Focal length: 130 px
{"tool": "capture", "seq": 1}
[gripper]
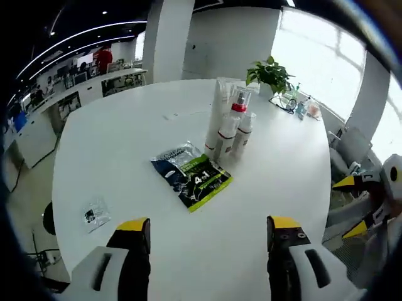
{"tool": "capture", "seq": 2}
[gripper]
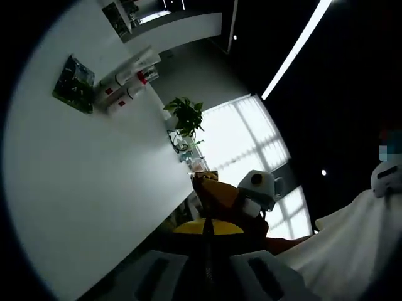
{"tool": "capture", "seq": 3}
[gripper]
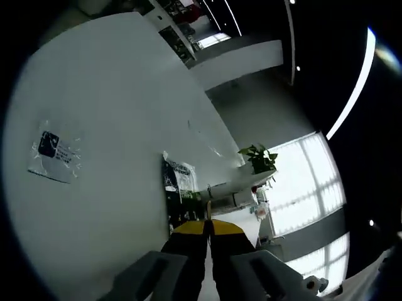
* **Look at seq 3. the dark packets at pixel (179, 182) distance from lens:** 24.5 cm
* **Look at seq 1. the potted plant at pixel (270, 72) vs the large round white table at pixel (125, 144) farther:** The potted plant
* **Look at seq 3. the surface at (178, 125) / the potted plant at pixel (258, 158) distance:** 91.2 cm
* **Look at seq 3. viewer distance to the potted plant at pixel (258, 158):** 109.5 cm
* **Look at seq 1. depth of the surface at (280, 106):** 81.1 cm
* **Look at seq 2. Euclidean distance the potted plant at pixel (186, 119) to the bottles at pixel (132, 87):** 86.1 cm
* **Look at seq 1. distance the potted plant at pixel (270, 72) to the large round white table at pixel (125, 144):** 101.6 cm
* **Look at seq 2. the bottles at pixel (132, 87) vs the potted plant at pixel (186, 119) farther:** The potted plant
